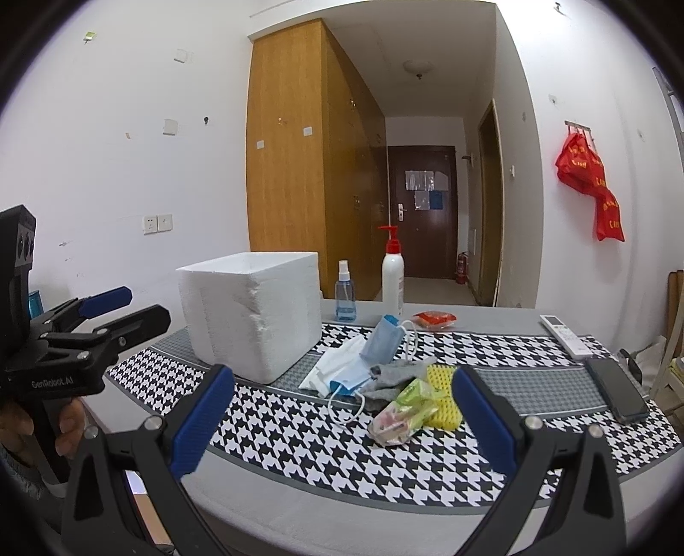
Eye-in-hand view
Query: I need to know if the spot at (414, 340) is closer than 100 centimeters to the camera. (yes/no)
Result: yes
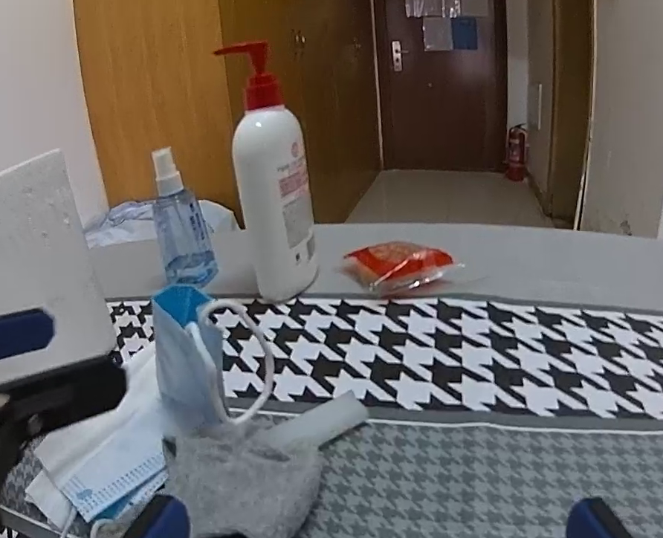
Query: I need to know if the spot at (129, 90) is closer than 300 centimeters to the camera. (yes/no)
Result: yes
